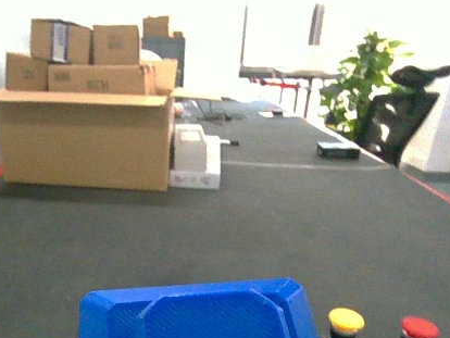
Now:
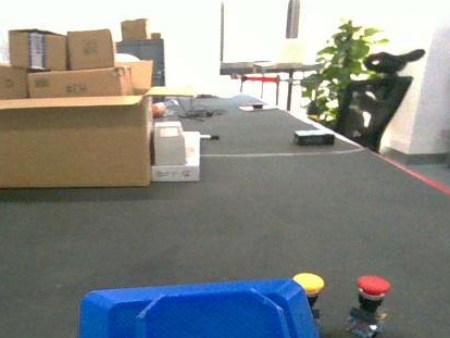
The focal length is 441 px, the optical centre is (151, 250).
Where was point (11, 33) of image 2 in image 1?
[34, 21]
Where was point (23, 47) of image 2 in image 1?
[45, 37]
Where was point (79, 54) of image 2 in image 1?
[104, 49]
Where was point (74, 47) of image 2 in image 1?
[99, 41]
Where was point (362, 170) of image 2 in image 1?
[390, 189]
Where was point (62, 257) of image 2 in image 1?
[73, 264]
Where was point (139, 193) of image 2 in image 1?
[156, 199]
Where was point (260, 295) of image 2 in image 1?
on the gripper
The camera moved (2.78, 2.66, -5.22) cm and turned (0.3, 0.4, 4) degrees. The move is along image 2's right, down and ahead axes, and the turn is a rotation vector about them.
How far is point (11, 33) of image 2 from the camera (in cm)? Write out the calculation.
Same point in image 1: (34, 21)
Lens distortion: small
Without the rotation = (34, 21) rotated by (-0.3, -0.4, -4) degrees = (15, 32)
Parallax in x = 15 - 11 = 4 px, too small to triangulate
Estimated depth: about 113.3 cm
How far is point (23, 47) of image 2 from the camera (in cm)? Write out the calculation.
Same point in image 1: (45, 37)
Lens distortion: small
Without the rotation = (45, 37) rotated by (-0.3, -0.4, -4) degrees = (27, 47)
Parallax in x = 27 - 23 = 4 px, too small to triangulate
Estimated depth: about 113.6 cm
